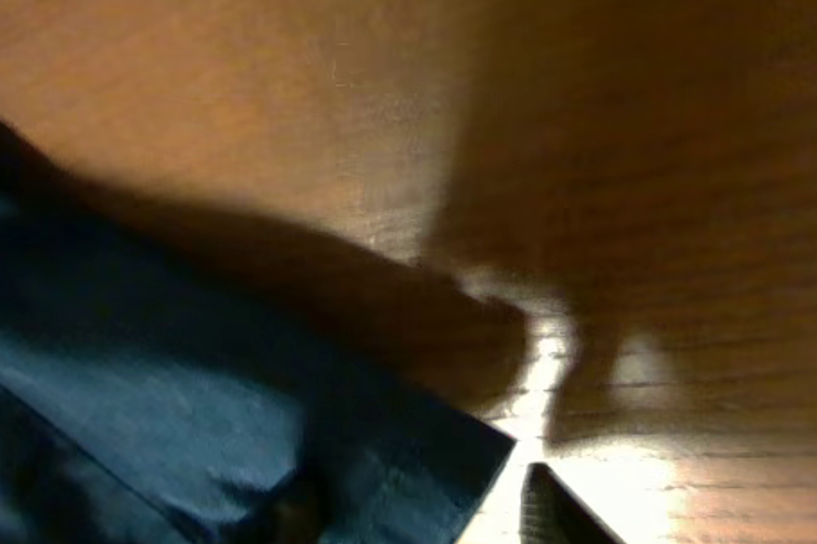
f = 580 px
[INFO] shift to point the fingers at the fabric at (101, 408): left: 66 millimetres, then up: 0 millimetres
